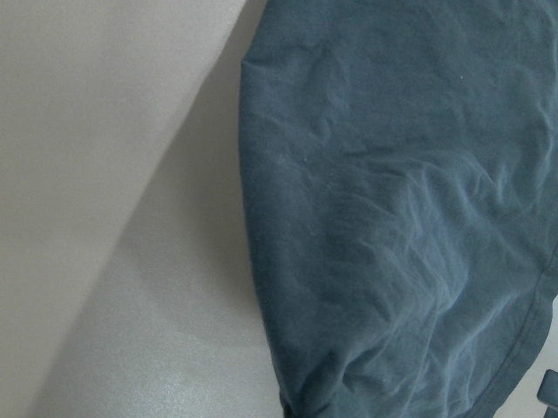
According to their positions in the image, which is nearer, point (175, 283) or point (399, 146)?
point (175, 283)

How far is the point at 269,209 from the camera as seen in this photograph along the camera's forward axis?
216mm

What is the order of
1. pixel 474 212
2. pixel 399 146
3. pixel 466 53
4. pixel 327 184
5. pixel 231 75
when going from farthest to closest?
pixel 474 212 → pixel 466 53 → pixel 399 146 → pixel 327 184 → pixel 231 75

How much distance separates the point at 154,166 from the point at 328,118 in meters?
0.10

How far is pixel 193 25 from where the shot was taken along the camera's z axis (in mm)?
202

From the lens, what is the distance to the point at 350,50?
0.778ft

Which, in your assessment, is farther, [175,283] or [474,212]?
[474,212]

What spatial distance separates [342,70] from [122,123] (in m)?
0.12

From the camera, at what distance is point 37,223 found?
0.604 feet

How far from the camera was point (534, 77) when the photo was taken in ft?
1.04

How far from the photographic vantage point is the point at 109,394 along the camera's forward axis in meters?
0.21

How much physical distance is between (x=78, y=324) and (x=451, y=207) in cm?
24.6

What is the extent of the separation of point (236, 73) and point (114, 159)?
0.252ft

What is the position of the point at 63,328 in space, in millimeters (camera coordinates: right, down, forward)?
(-105, 57, 196)

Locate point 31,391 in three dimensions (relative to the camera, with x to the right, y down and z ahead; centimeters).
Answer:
(-11.9, 8.6, 19.3)

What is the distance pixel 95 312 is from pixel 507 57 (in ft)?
1.07

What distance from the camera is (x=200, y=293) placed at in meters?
0.23

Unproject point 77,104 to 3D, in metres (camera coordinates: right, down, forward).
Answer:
(-0.092, -0.049, 0.184)

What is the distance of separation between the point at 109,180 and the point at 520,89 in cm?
30.4

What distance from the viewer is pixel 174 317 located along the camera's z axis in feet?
0.72

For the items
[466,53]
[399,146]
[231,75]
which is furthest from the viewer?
[466,53]

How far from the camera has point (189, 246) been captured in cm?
21.8
